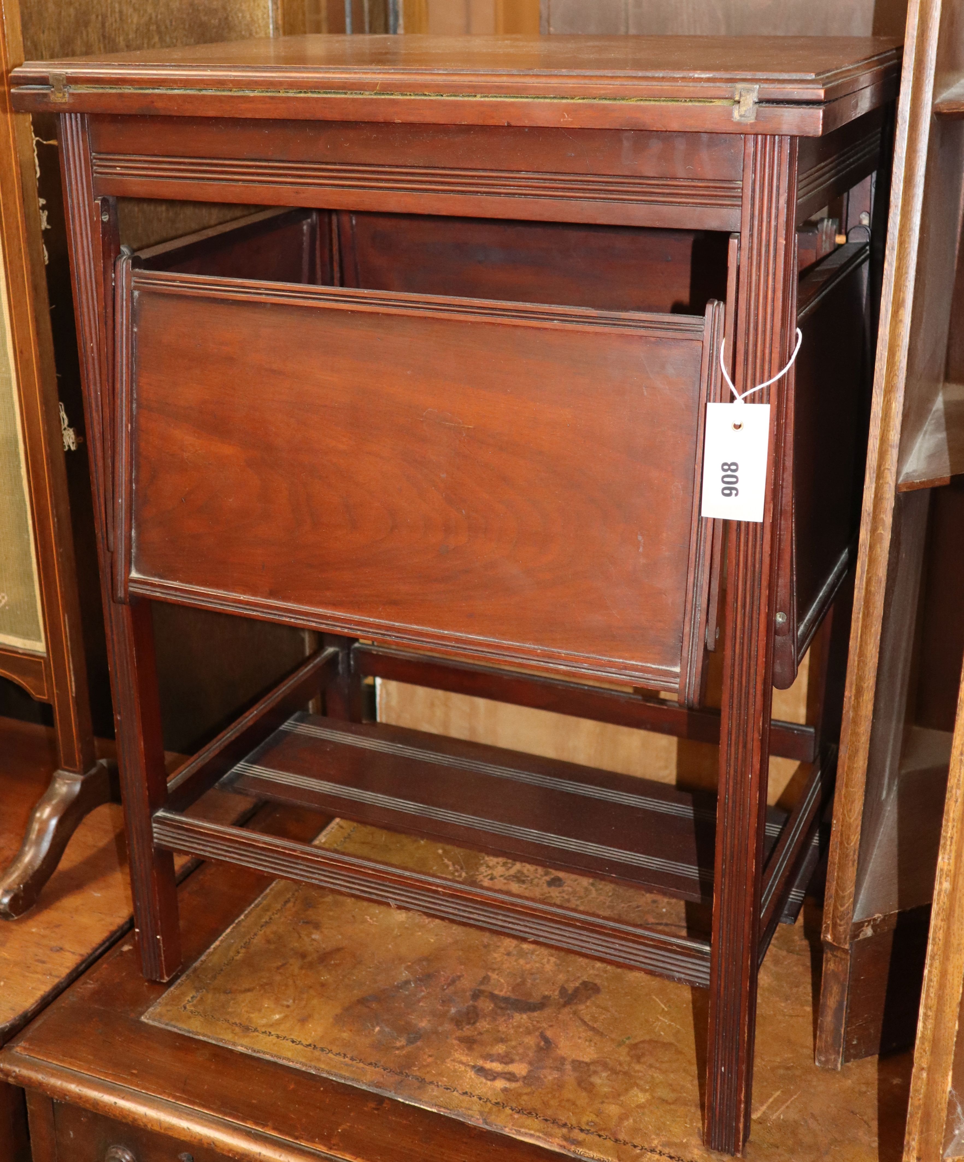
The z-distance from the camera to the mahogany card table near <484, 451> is 123.1 centimeters.
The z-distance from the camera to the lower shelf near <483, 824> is 146.9 centimeters.
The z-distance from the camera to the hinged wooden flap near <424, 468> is 125.1 centimeters.
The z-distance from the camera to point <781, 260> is 113.6 centimeters.
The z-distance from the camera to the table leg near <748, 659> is 122.0 centimeters.
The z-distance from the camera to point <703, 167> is 114.1 centimeters.
